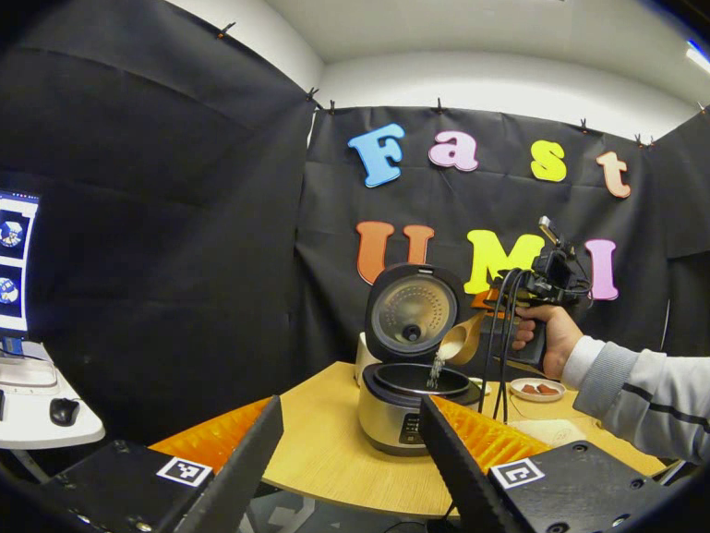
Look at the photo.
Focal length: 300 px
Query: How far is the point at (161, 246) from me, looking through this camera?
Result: 72.3 centimeters.
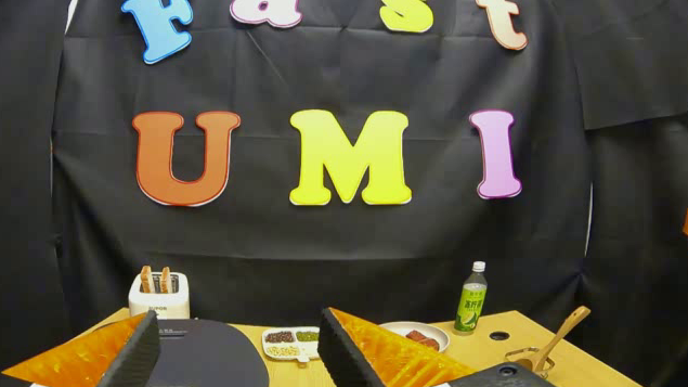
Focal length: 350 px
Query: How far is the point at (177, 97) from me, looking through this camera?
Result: 85.2 centimeters.
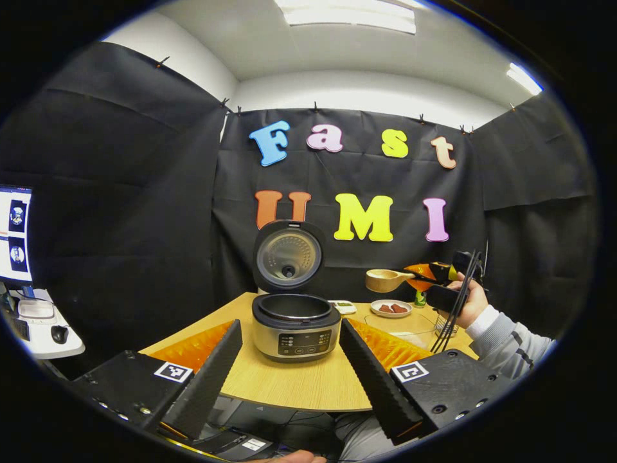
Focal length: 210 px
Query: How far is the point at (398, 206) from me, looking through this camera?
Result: 107.3 centimeters.
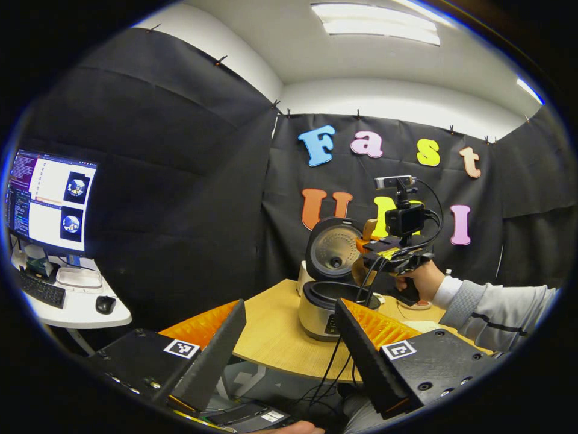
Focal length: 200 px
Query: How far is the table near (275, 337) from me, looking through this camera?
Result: 43.4 centimeters.
